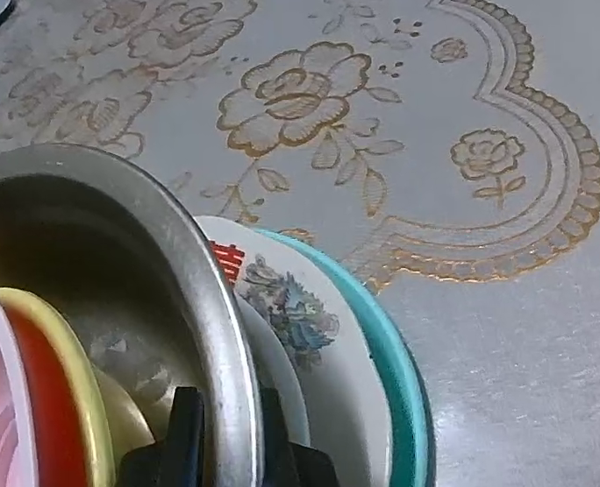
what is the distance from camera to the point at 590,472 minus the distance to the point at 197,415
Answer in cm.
Just about 4.7 cm.
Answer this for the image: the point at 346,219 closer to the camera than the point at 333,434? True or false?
false
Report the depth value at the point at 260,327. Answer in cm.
I'd say 17.0 cm.
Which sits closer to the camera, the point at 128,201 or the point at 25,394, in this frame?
It's the point at 25,394.
